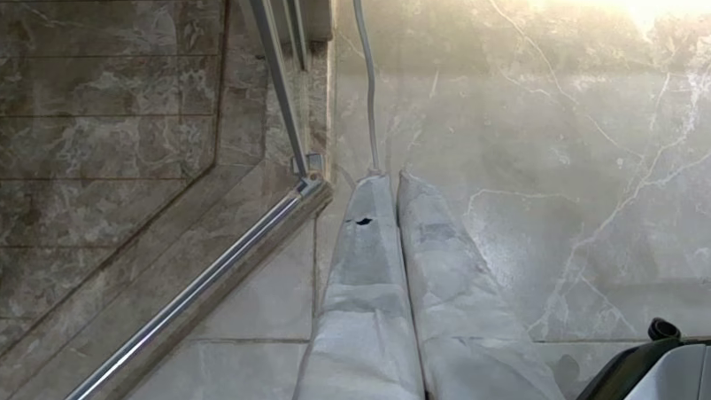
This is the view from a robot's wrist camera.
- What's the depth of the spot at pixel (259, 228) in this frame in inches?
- Approximately 23.4 inches.
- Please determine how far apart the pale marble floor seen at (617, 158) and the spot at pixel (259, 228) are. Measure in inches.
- Somewhere around 16.3 inches.
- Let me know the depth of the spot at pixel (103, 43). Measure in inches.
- Somewhere near 26.4 inches.
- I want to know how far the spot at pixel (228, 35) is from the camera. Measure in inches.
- The camera is 26.9 inches from the spot at pixel (228, 35).
